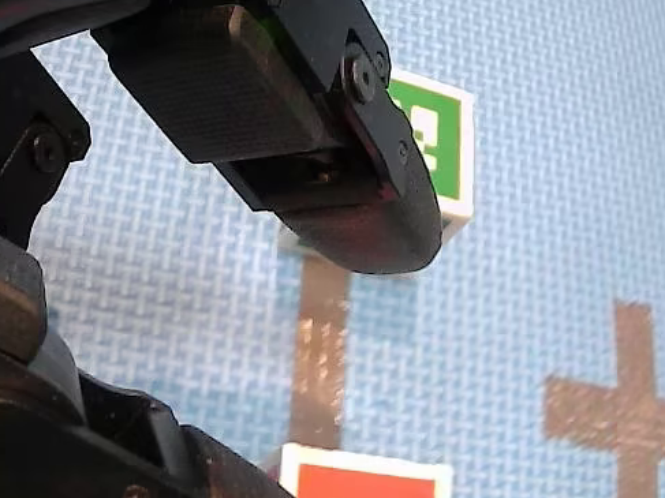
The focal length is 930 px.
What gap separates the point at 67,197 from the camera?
0.644 ft

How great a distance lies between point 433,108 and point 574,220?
6.6 centimetres

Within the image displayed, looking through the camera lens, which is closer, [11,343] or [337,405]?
[11,343]

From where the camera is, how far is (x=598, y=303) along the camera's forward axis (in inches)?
9.12

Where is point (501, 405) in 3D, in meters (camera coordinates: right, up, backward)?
(0.039, -0.036, -0.211)

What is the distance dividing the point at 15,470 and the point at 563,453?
160mm

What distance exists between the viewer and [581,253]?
0.236 m

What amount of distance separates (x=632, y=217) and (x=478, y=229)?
5.3 centimetres

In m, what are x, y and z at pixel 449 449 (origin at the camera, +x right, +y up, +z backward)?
(0.026, -0.044, -0.202)

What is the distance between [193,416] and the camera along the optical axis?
0.186 metres

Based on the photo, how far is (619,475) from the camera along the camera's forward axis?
0.701ft

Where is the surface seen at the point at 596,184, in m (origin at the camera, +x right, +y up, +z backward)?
(0.073, 0.018, -0.249)

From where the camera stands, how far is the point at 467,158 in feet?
0.635

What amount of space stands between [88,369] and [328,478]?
57 mm

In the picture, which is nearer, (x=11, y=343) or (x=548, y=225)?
(x=11, y=343)

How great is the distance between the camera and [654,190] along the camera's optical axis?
0.256m

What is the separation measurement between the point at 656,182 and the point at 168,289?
0.146 meters

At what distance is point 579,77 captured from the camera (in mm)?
265

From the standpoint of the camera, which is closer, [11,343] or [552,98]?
[11,343]

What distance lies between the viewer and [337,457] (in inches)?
6.26

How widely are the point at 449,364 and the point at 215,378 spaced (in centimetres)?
5.4
